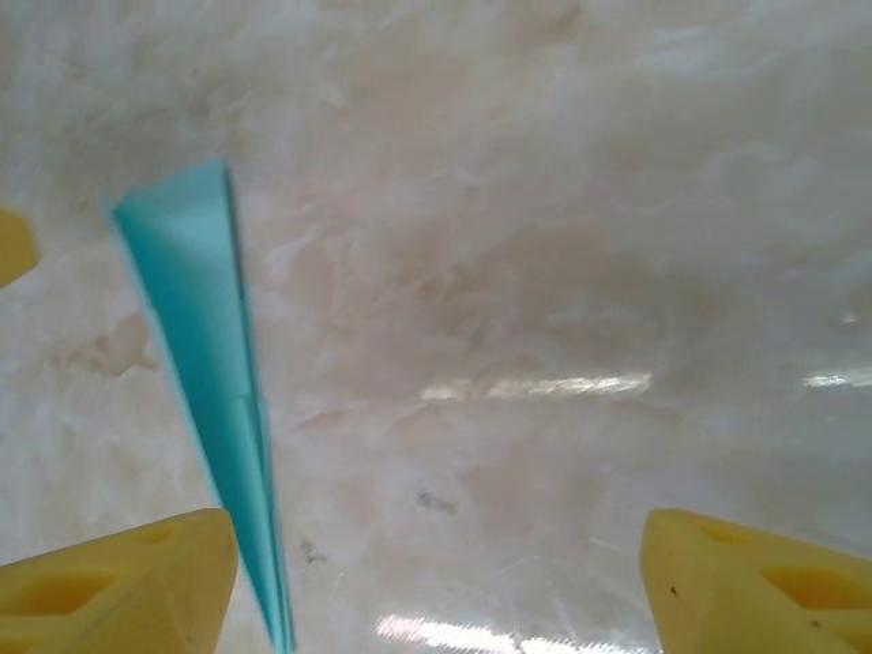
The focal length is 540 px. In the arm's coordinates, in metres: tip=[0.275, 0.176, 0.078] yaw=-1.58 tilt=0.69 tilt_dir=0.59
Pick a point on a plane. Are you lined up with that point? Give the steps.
Plane: at (206, 354)
Where the gripper would land if lowered vertically: (536, 478)
Error right in the image: about -0.129 m
Error up in the image: about 0.039 m
Image right, in the arm's axes = (cos(yaw), sin(yaw)) = (cos(-1.58), sin(-1.58)) = (-0.009, -1.000)
Image up, in the arm's axes = (-sin(yaw), cos(yaw)) = (1.000, -0.009)
Move = error right * image right + error up * image up = -0.129 * (-0.009, -1.000) + 0.039 * (1.000, -0.009) = (0.040, 0.129) m
New position = tip + move = (0.275, 0.176) + (0.040, 0.129) = (0.315, 0.305) m
Distance to move = sqrt(0.040^2 + 0.129^2) = 0.135 m
Lined up (within 0.02 m)? 0.135 >= 0.02, so no
